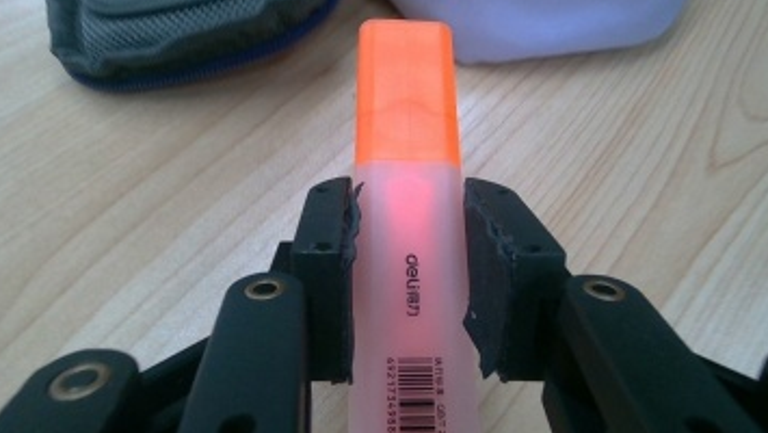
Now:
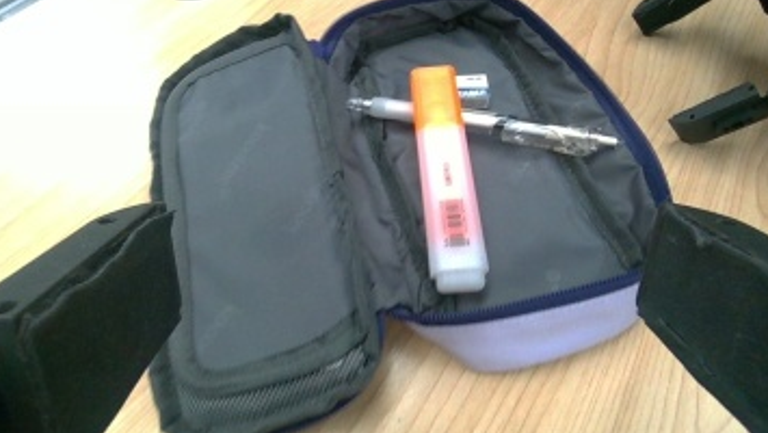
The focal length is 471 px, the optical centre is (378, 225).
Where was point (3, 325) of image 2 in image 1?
on the gripper
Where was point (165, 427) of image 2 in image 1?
[54, 50]
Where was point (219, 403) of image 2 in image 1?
[127, 22]
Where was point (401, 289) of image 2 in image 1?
out of view
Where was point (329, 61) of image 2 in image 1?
out of view
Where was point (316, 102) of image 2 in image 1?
out of view
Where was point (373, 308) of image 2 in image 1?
out of view
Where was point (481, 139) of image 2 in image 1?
out of view
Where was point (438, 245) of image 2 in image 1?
out of view
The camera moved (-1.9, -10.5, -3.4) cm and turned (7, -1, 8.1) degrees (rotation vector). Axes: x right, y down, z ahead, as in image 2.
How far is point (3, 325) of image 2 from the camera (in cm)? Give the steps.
Same point in image 1: it moves with the camera, so can't triangulate
Estimated depth ≈ 5.4 cm
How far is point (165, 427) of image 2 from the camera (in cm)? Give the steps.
Same point in image 1: (54, 50)
Lens distortion: small
Without the rotation = (54, 50) rotated by (-7, 1, -8.1) degrees = (59, 158)
Shift in y = 158 - 427 = -269 px
Pixels from centre = 158 - 225 = -67 px
Depth = (focal length × move down - pixels from centre × move ahead) / shift = (471 × (-10.5) - (-67) × (-3.4)) / (-269) = (-4945.5 - 227.8) / (-269) = -5173.3 / (-269) = 19.2 cm
